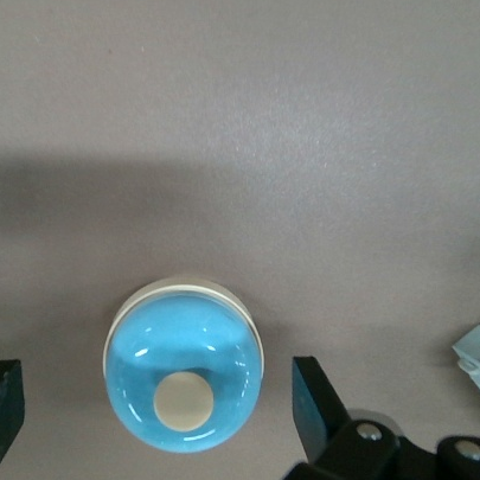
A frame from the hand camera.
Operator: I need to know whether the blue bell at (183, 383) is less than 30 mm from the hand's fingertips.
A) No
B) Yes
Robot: B)
